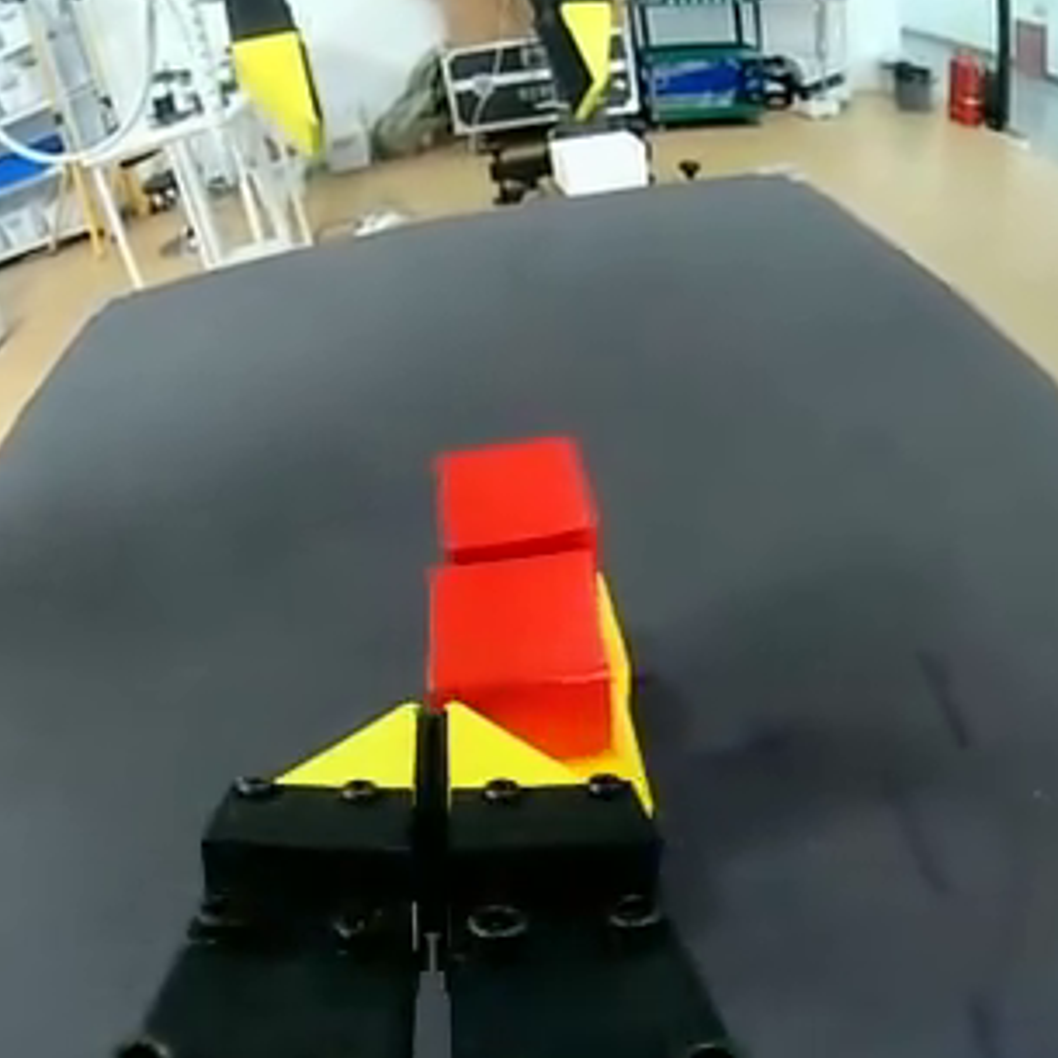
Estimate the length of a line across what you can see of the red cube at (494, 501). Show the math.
Actual size ≈ 3.1 cm
Edge pixels: (438, 508), (586, 492)
Apparent size = √((586 - 438)² + (508 - 492)²) = 149 px
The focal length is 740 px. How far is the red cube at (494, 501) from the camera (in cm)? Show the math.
Depth = focal length × actual size / apparent size = 740 × 3.1 / 149 = 15.4 cm
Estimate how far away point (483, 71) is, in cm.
331.8
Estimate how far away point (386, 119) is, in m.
3.748
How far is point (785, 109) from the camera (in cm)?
360.7
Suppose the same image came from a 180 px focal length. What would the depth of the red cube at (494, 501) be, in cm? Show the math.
Depth = focal length × actual size / apparent size = 180 × 3.1 / 149 = 3.7 cm
